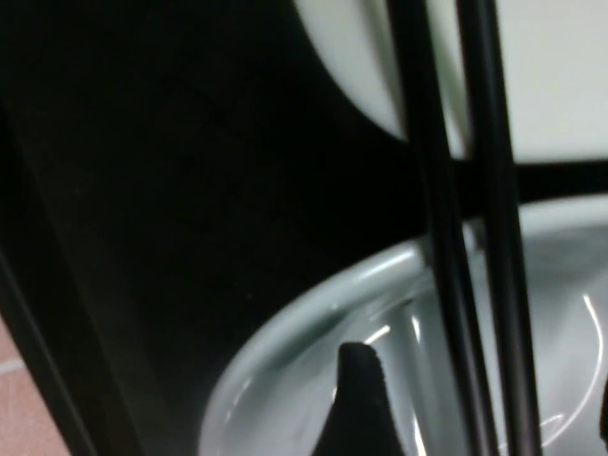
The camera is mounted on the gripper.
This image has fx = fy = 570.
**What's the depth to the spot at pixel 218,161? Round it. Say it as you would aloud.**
Twelve centimetres.

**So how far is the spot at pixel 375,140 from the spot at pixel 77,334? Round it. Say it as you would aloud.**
Eight centimetres.

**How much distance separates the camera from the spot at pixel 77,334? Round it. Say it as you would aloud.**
Thirteen centimetres.

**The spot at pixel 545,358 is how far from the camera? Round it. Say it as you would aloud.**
Fifteen centimetres.

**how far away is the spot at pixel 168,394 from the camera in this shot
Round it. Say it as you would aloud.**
Fourteen centimetres.

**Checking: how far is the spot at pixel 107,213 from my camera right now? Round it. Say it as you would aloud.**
Twelve centimetres.

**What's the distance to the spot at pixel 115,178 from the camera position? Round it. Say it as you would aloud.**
Eleven centimetres.

